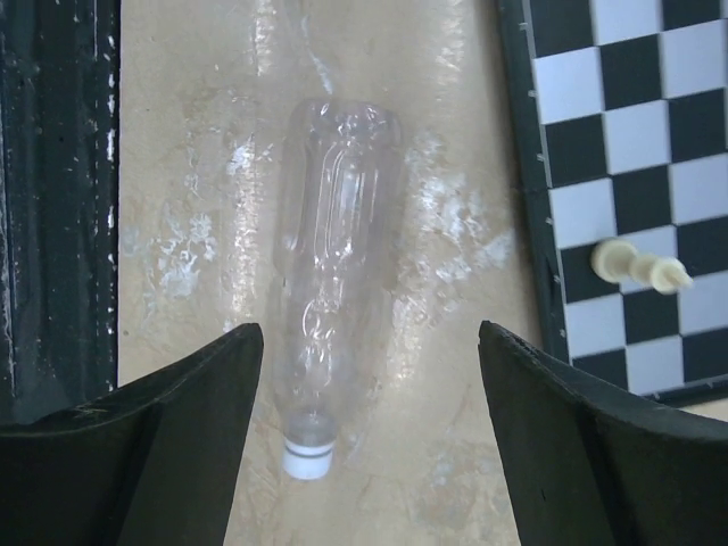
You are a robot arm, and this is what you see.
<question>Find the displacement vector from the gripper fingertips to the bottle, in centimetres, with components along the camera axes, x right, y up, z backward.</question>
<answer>(-1.7, 9.6, -12.2)</answer>
